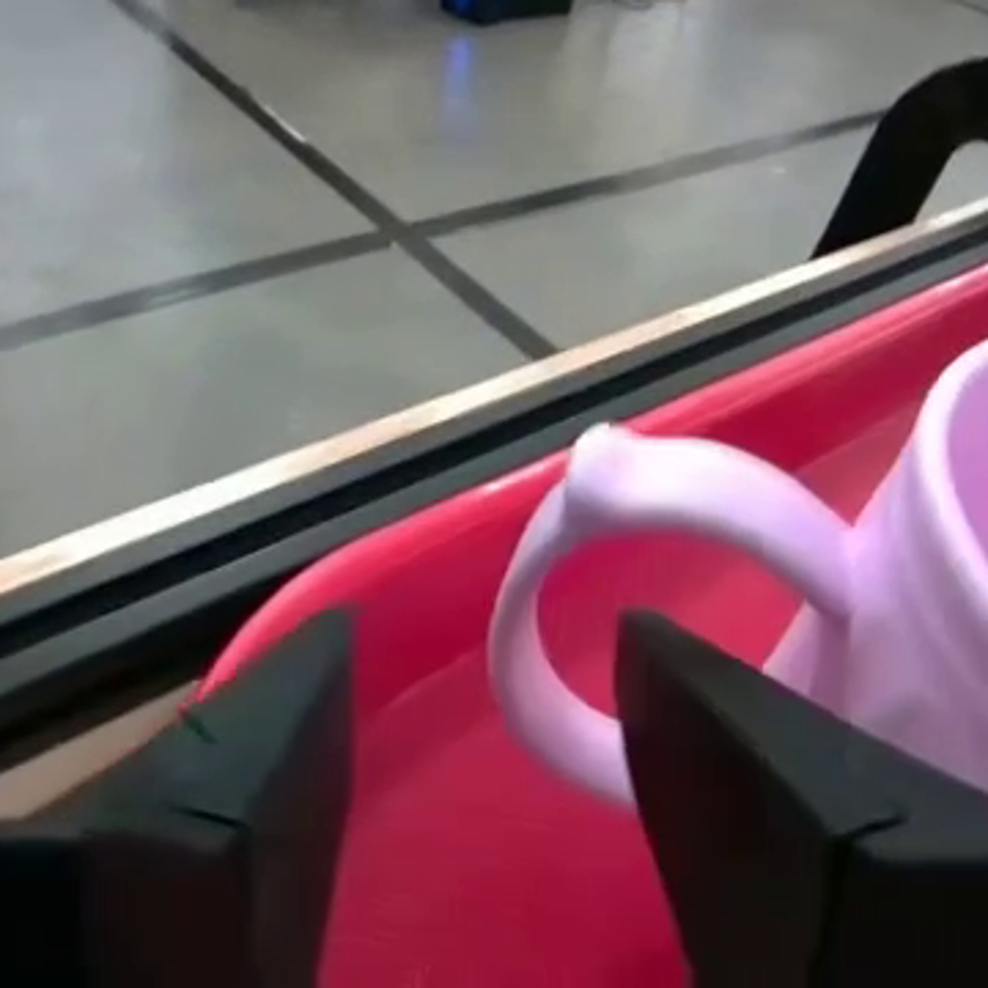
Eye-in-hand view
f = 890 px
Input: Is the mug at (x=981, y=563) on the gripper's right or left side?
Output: Right
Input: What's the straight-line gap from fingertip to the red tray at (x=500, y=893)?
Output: Approx. 2.1 in
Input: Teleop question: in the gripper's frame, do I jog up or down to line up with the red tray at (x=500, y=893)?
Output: Down
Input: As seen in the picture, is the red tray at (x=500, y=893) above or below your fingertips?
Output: Below
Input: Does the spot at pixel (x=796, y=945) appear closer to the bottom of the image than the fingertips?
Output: Yes
